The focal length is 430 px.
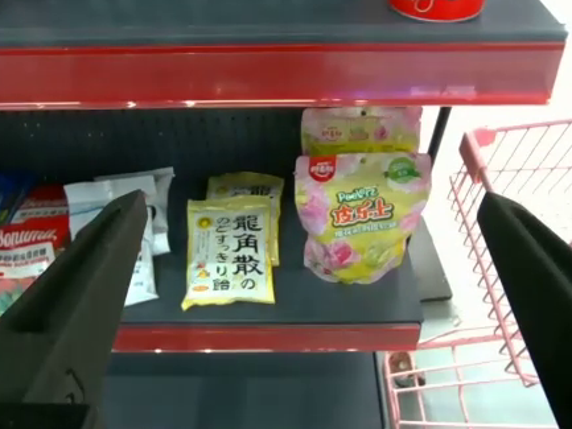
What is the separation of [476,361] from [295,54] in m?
1.054

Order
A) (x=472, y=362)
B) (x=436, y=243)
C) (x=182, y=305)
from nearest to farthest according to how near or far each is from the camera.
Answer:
(x=182, y=305) → (x=472, y=362) → (x=436, y=243)

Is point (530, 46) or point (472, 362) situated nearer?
point (530, 46)

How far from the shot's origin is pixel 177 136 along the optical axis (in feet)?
2.366

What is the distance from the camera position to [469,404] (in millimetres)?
1040

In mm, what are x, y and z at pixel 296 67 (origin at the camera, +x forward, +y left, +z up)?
(290, -6, 97)

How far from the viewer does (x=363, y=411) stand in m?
0.901

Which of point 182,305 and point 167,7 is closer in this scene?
point 167,7

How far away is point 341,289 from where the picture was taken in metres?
0.636

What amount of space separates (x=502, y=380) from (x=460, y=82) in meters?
0.974

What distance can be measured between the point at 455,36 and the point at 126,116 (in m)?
0.550

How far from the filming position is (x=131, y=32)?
28.7 cm

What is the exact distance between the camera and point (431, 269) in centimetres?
126.7

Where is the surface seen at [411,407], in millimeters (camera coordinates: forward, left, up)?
(1008, -290, -450)

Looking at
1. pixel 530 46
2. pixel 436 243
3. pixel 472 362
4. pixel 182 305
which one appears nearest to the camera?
pixel 530 46

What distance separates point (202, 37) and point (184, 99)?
0.042 metres

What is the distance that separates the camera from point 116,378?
0.934 metres

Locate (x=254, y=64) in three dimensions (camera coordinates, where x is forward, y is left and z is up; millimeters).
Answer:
(288, 22, 100)

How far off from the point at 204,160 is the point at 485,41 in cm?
54.6

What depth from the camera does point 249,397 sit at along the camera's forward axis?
3.002 ft

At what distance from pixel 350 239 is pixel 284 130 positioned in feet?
0.759

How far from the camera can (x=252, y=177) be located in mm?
765

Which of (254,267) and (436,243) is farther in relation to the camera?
(436,243)
